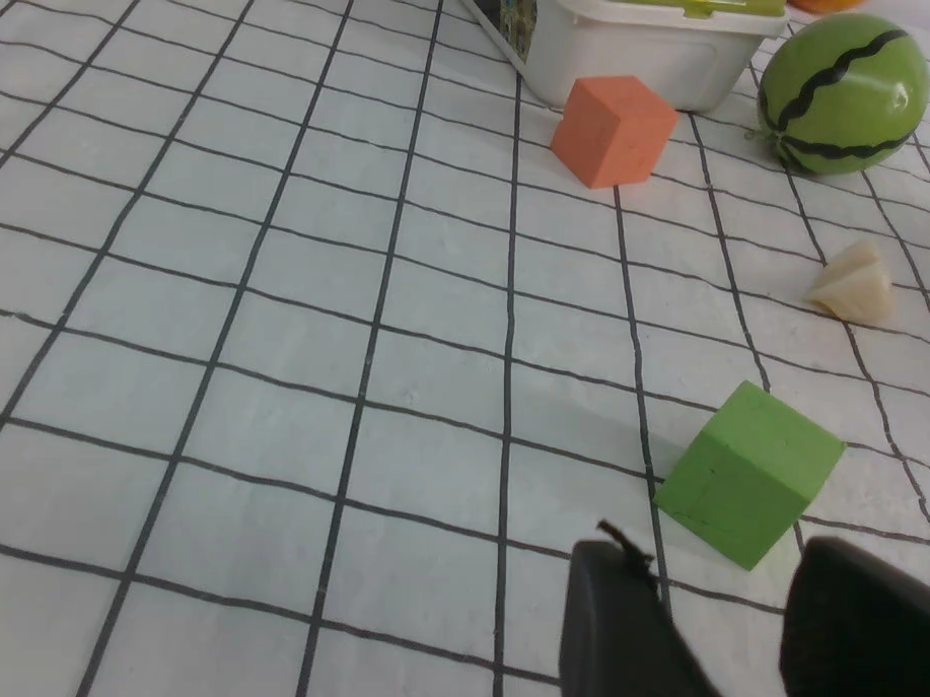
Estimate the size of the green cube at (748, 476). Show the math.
True size ≈ 4.7 cm
Edge pixels: (704, 539), (795, 411)
Apparent size = √((795 − 704)² + (539 − 411)²) = 157 px
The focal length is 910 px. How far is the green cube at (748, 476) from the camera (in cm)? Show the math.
Distance = focal length × true size / apparent size = 910 × 4.7 / 157 = 27.2 cm
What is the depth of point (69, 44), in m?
0.418
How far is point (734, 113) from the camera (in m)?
0.529
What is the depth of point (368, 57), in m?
0.482
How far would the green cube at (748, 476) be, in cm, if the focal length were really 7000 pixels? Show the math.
Distance = focal length × true size / apparent size = 7000 × 4.7 / 157 = 209.6 cm
